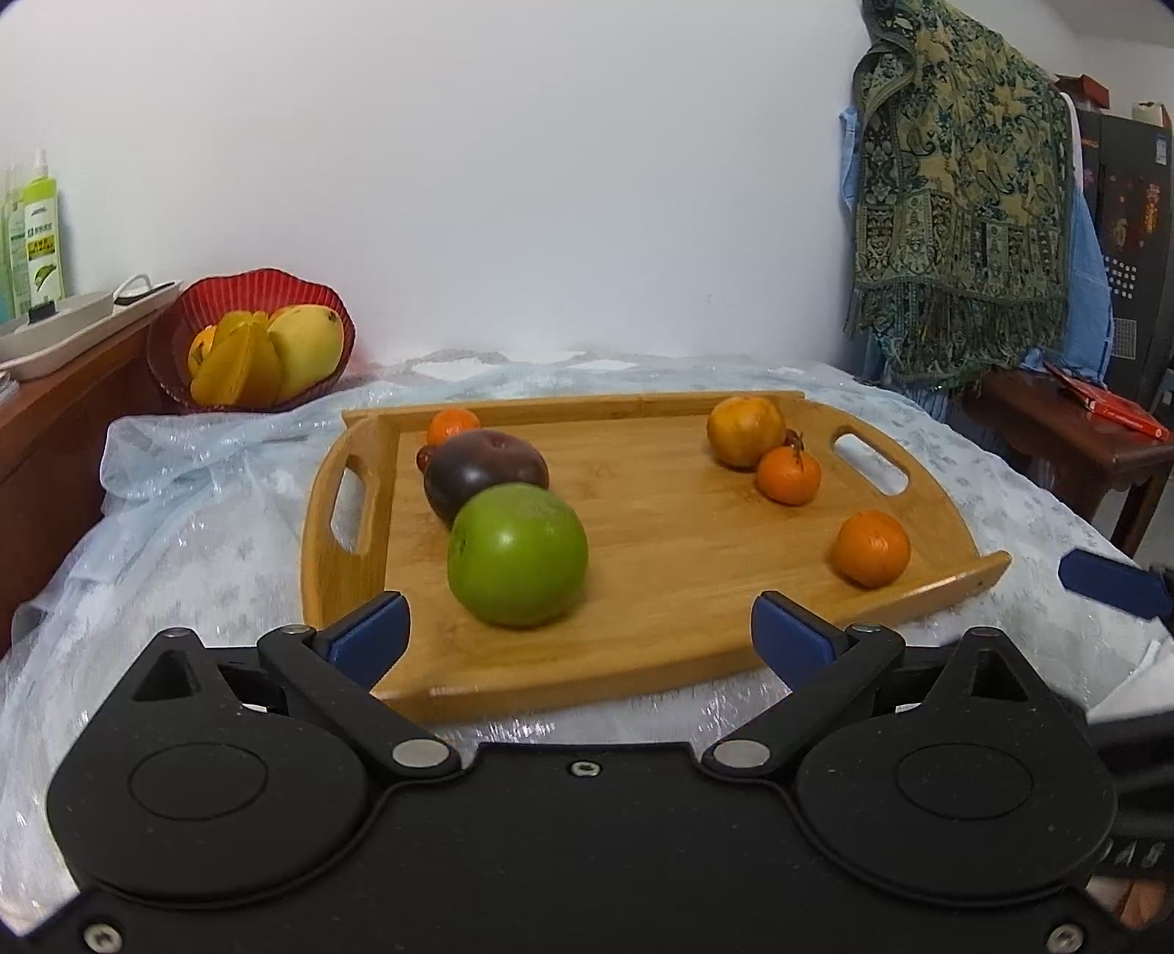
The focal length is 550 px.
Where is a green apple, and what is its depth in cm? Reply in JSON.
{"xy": [515, 544], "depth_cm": 20.4}
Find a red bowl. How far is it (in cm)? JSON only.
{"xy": [263, 289], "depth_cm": 51.1}
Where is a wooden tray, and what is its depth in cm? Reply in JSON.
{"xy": [687, 541], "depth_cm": 29.2}
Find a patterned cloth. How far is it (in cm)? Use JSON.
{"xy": [963, 207], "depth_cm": 62.0}
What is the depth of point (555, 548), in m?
0.21
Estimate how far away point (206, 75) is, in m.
0.41
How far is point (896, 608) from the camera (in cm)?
22.6
